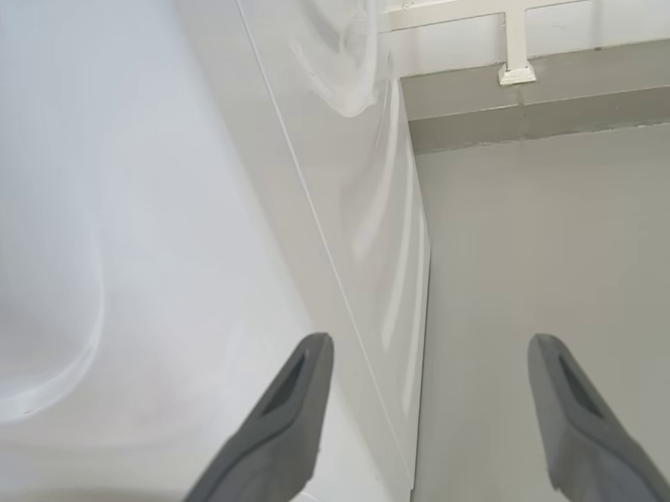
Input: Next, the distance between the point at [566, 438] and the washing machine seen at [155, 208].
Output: About 17.6 cm.
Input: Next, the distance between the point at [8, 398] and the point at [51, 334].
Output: About 8.1 cm.
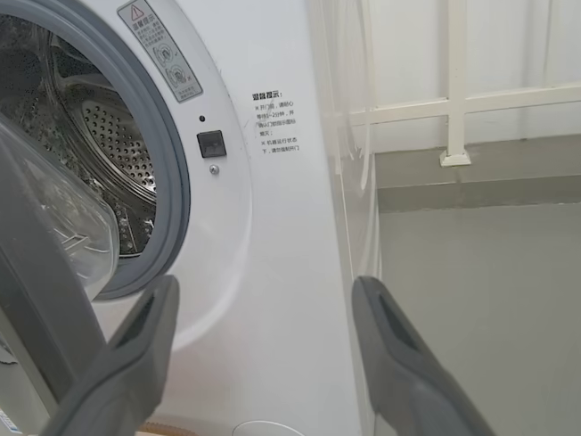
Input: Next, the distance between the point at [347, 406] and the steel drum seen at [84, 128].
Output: About 54.8 cm.
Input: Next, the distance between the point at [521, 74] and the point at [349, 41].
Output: About 71.2 cm.
